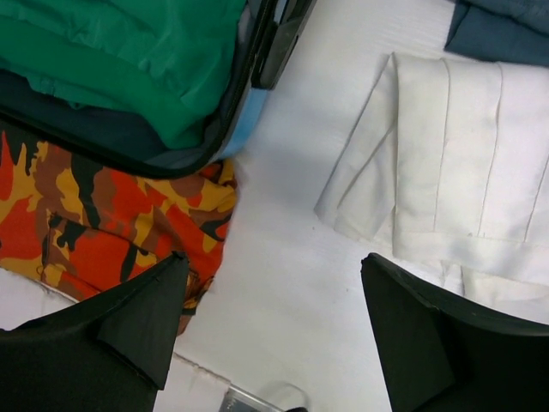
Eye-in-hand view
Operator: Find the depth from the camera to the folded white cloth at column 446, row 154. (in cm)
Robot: About 28 centimetres from the camera.
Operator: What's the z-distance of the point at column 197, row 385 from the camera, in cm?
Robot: Around 44 centimetres.
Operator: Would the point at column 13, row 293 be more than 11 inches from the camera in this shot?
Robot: yes
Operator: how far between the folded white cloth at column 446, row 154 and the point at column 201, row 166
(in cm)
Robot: They're about 20 centimetres apart.
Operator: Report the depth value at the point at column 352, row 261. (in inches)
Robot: Maybe 14 inches.
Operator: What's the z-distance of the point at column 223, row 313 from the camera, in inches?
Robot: 16 inches from the camera.
